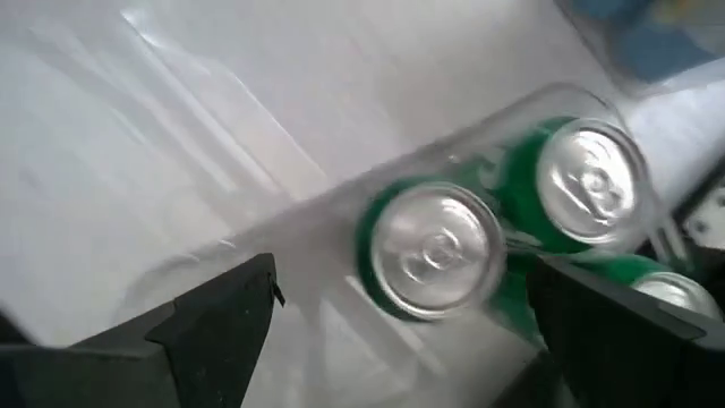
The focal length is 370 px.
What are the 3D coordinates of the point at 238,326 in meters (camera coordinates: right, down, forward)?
(-0.029, 0.027, 0.082)

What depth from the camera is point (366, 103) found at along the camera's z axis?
279 mm

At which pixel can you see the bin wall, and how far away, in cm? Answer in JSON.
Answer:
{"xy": [532, 108], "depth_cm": 30.0}

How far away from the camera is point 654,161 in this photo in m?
0.316

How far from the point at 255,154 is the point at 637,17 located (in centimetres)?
29.8

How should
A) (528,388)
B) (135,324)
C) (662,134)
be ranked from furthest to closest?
1. (662,134)
2. (528,388)
3. (135,324)

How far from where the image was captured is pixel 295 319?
0.871ft

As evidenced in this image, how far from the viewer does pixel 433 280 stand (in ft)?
0.493

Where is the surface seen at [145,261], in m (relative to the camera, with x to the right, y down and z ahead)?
(-0.154, 0.039, 0.252)

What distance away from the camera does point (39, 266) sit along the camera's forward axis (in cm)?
24.1

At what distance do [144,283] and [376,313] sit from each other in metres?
0.164

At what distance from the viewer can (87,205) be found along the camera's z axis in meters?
0.247

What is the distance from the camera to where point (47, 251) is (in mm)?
242

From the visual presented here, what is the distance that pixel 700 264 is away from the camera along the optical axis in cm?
24.2

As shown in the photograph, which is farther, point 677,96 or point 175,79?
point 677,96

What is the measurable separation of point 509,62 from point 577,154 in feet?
0.538

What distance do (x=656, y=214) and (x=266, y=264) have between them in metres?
0.350

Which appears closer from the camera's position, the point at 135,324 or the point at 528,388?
the point at 135,324
